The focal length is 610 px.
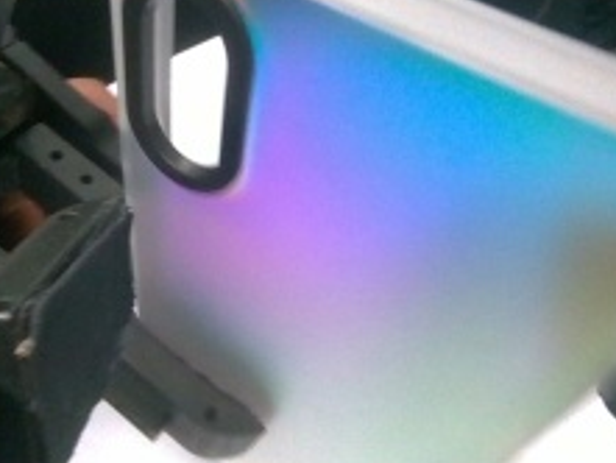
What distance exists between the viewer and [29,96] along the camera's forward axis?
0.16 metres

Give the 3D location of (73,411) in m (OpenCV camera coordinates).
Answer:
(-0.032, 0.024, 0.081)

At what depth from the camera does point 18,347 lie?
6.9 centimetres

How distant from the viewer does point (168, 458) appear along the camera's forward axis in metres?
0.29

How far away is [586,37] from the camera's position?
167.3cm

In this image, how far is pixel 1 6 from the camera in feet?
0.46

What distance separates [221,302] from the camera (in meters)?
0.13

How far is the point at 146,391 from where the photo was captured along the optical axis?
0.14 metres

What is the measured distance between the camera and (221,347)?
14.5 cm

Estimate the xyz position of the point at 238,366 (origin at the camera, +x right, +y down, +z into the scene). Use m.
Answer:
(-0.017, 0.032, 0.146)

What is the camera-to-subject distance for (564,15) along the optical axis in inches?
60.31
